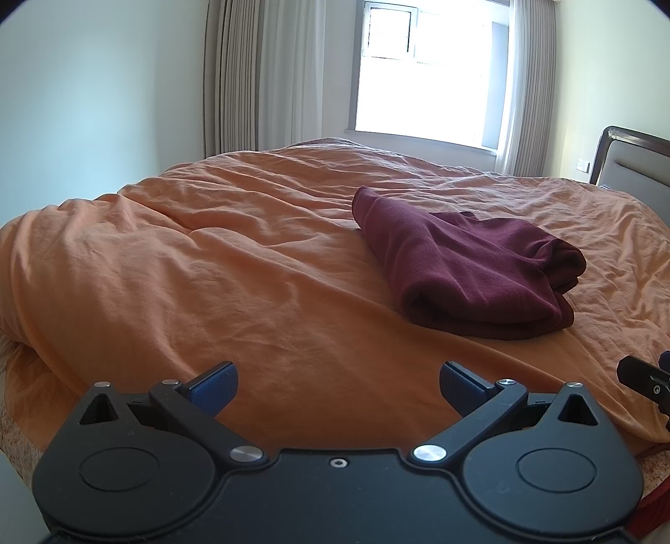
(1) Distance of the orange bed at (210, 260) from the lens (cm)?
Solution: 29.9 centimetres.
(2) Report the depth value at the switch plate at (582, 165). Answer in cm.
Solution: 171.3 centimetres.
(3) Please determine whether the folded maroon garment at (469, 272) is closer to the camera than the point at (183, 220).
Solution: Yes.
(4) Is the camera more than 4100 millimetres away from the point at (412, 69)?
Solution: No.
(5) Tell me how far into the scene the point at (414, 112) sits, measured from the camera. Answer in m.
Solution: 2.618 metres.
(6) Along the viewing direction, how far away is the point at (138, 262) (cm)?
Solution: 26.9 centimetres.
